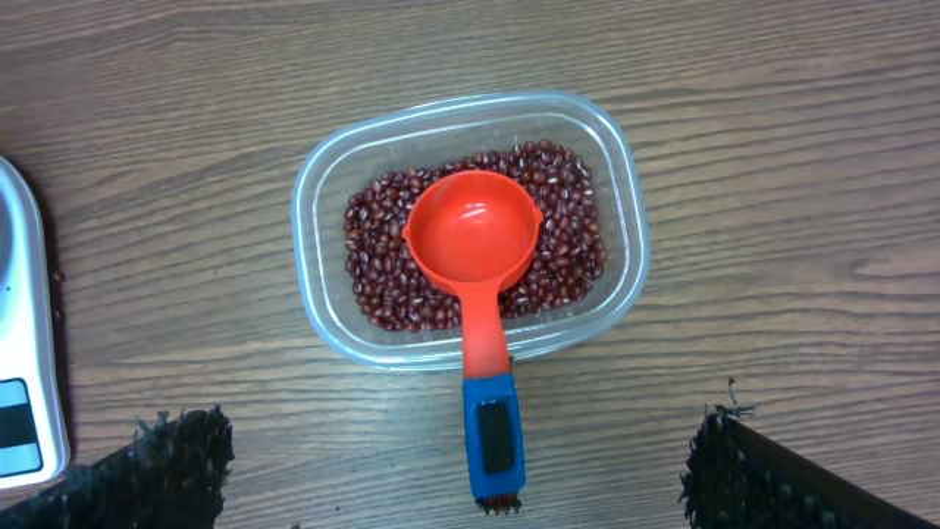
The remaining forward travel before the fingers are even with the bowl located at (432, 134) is 16 cm.
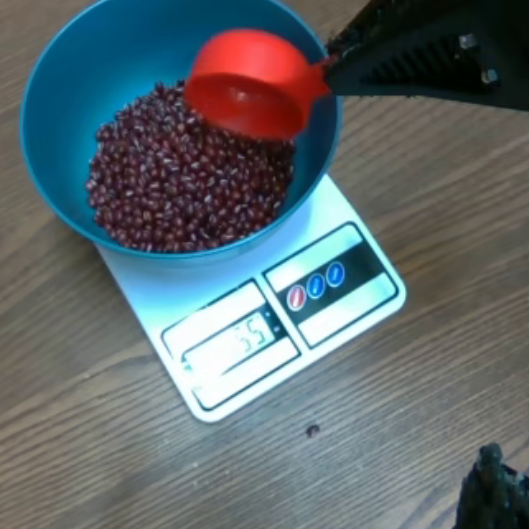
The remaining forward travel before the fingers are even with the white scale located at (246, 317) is 22 cm.
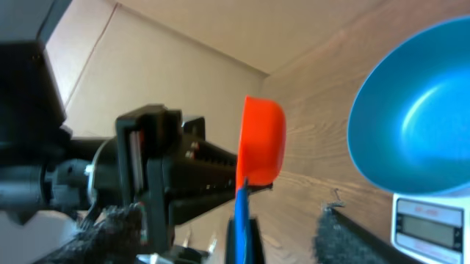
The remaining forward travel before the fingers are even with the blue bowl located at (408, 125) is 20 cm.
